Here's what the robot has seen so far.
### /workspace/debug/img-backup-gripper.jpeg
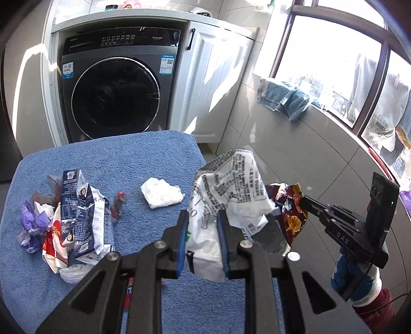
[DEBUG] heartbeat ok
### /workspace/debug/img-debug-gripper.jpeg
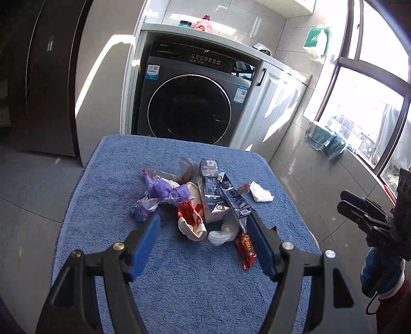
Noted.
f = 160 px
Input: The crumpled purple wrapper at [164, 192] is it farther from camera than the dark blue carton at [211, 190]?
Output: No.
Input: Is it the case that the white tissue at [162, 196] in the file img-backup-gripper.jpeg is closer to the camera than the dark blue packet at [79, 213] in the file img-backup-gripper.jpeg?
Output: No.
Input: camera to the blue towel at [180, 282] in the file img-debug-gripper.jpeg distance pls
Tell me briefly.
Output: Roughly 19.9cm from the viewpoint.
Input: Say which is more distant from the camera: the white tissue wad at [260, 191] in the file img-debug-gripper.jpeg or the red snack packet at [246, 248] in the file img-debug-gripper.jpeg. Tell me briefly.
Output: It's the white tissue wad.
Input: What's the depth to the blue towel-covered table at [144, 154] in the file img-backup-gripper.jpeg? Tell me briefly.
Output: 37.8cm, roughly.
